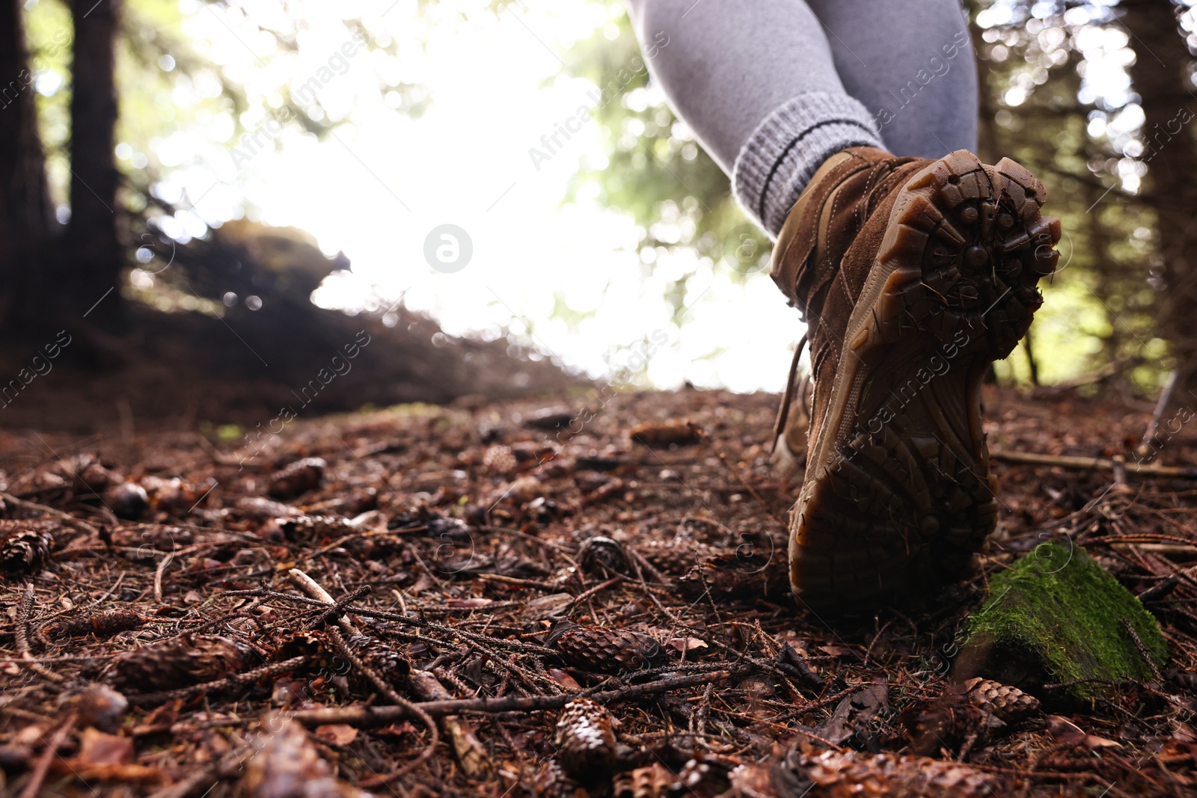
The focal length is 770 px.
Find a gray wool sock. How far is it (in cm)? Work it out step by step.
Pixel: (796, 151)
Edges: (740, 203), (855, 99)
Apparent size = sqrt((855 - 740)**2 + (203 - 99)**2) = 155 px
Actual size ~ 10.1 cm
Distance = focal length * actual size / apparent size = 770 * 10.1 / 155 = 50.2 cm
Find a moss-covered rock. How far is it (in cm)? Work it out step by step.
Pixel: (1059, 630)
Edges: (966, 622), (1162, 636)
Apparent size = sqrt((1162 - 966)**2 + (636 - 622)**2) = 196 px
Actual size ~ 10.5 cm
Distance = focal length * actual size / apparent size = 770 * 10.5 / 196 = 41.2 cm
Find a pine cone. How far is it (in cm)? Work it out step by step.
Pixel: (179, 663)
Edges: (113, 674), (248, 652)
Apparent size = sqrt((248 - 113)**2 + (674 - 652)**2) = 137 px
Actual size ~ 5.9 cm
Distance = focal length * actual size / apparent size = 770 * 5.9 / 137 = 33.2 cm
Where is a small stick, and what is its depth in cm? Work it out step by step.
Pixel: (508, 702)
Edges: (299, 720), (748, 670)
Apparent size = sqrt((748 - 299)**2 + (720 - 670)**2) = 452 px
Actual size ~ 19.6 cm
Distance = focal length * actual size / apparent size = 770 * 19.6 / 452 = 33.4 cm
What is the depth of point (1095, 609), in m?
0.434
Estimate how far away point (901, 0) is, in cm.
60.8
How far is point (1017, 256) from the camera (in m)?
0.417
